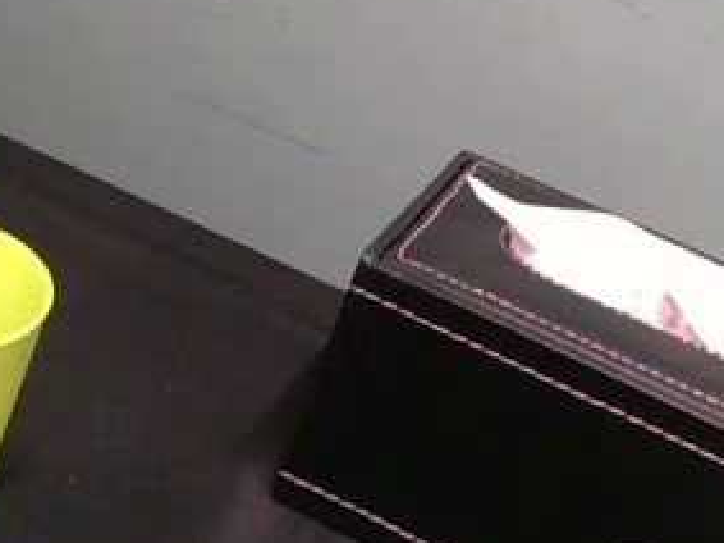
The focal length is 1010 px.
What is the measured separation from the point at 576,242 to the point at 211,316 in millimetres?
158

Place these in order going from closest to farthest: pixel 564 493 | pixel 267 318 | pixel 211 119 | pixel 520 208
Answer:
pixel 564 493, pixel 520 208, pixel 267 318, pixel 211 119

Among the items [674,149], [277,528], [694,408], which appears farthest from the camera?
[674,149]

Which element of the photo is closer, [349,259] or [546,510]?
[546,510]

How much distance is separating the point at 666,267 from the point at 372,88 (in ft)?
1.322

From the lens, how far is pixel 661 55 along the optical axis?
63.3 cm

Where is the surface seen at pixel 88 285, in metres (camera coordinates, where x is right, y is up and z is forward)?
(-0.111, -0.006, 0.407)

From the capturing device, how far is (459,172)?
0.374 meters

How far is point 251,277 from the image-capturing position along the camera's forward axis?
45.3 centimetres

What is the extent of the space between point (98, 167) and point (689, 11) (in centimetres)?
45.6

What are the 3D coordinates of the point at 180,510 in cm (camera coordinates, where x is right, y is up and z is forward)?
(-5.7, -7.6, 31.8)

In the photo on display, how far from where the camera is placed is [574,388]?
28.4cm

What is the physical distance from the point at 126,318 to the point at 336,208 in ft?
1.190

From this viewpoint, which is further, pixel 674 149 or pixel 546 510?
pixel 674 149

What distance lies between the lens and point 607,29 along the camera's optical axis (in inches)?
25.13

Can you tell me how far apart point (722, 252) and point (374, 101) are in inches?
10.05

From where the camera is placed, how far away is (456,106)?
688 mm

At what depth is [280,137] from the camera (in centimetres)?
73.9

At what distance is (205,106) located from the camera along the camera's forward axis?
750 millimetres

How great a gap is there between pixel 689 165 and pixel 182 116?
0.366m

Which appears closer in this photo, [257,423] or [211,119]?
[257,423]

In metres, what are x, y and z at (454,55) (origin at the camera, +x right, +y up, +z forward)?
(0.062, 0.145, 0.676)

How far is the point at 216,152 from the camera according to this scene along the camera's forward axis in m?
0.761
